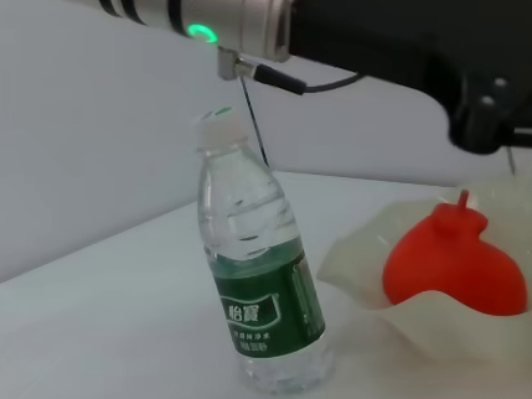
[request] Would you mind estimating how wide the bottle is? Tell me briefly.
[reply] Approximately 59 millimeters.
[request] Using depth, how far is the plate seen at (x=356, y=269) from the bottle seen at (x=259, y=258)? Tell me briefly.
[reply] 102 millimeters or so.
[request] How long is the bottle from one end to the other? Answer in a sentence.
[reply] It measures roughly 178 millimeters.
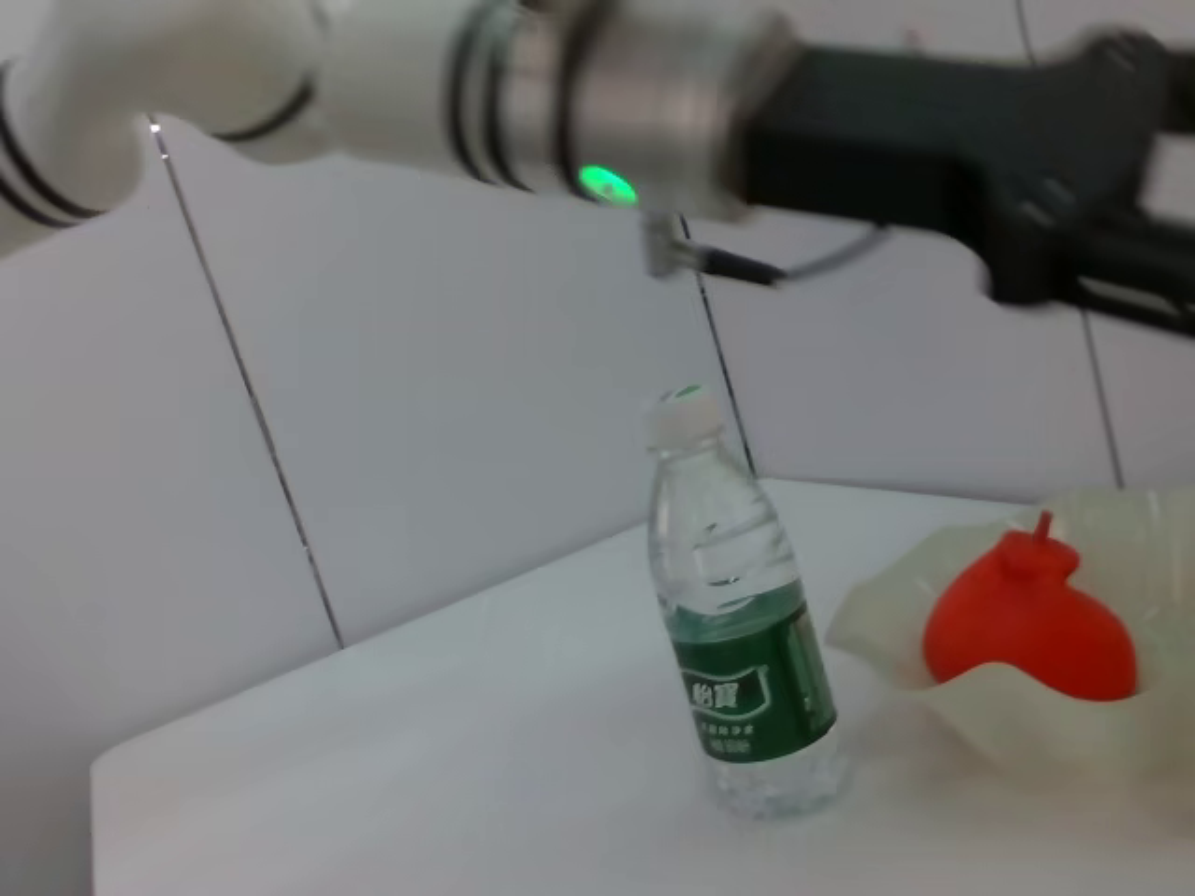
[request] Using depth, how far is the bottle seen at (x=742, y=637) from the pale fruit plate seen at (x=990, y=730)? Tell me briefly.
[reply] 98 millimeters or so.
